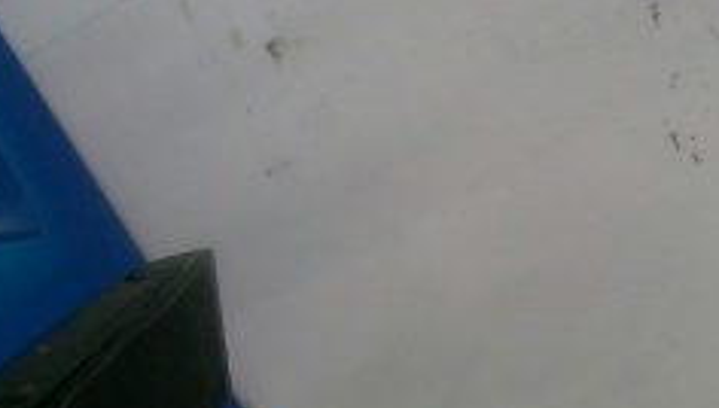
Operator: How much distance separates the camera from pixel [431, 287]? Answer in millimeters. Roughly is fine.
Robot: 237 millimeters
Operator: How much distance separates the camera from pixel [83, 7]? Answer in millimeters. Roughly is fine.
Robot: 246 millimeters
Operator: How much distance separates the camera from pixel [248, 120]? Answer in millimeters. Roughly is fine.
Robot: 241 millimeters
Operator: How much distance separates the camera from pixel [144, 126]? Answer in millimeters. Roughly is fine.
Robot: 246 millimeters
Operator: How much distance separates the camera from pixel [126, 108]? Answer in millimeters. Roughly is fine.
Robot: 247 millimeters
Operator: How much distance separates the camera from pixel [696, 89]? Answer in millimeters. Roughly is fine.
Robot: 219 millimeters
Operator: Check whether the distance from the camera to pixel [638, 7] exceeds 500 millimeters. Return a boolean.
Robot: False
Operator: what's the real distance pixel [248, 120] to pixel [126, 108]
Answer in millimeters. Roughly is fine.
Robot: 43 millimeters
